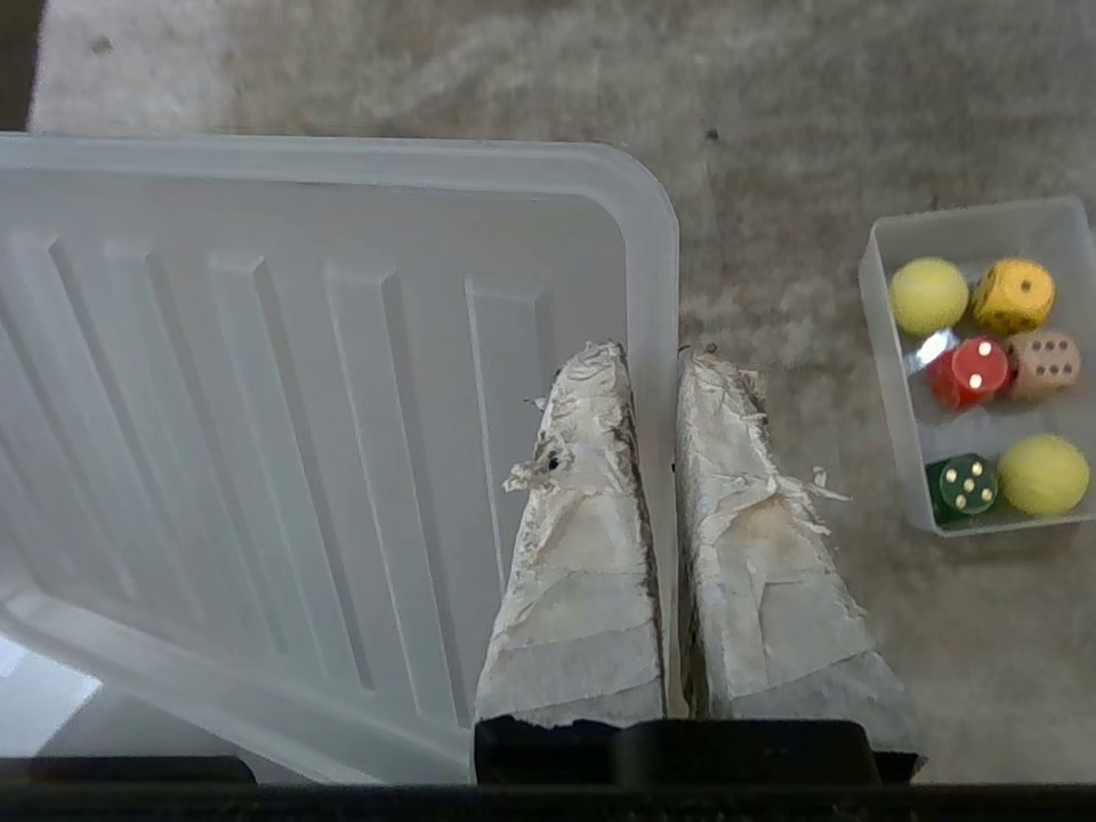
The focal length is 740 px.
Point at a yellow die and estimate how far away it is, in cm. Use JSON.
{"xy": [1013, 297], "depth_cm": 62.5}
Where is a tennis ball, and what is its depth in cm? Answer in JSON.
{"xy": [929, 297], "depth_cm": 62.4}
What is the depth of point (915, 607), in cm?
63.1
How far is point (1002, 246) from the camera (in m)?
0.639
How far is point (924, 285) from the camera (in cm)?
62.5
